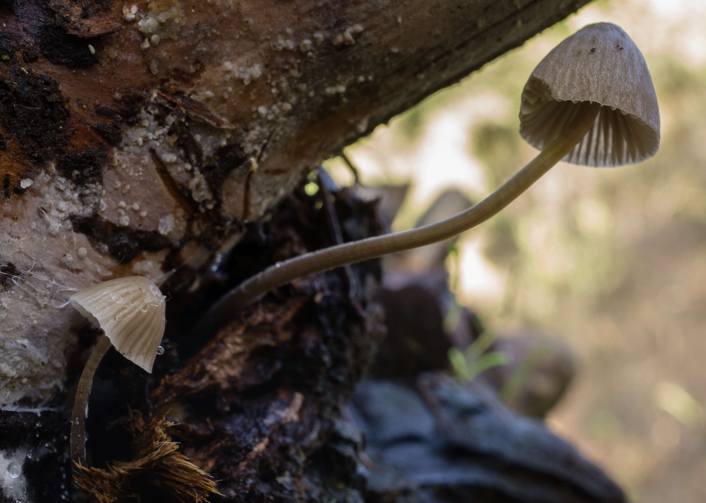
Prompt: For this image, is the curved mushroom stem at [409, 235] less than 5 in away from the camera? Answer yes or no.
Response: Yes

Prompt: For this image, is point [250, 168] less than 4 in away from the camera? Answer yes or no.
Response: Yes

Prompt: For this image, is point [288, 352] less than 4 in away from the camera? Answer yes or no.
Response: Yes

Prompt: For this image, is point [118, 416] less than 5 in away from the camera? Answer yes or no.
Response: Yes

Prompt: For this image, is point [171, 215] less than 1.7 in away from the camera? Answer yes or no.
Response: No

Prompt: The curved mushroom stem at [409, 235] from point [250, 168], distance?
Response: Estimated: 0.021 m.

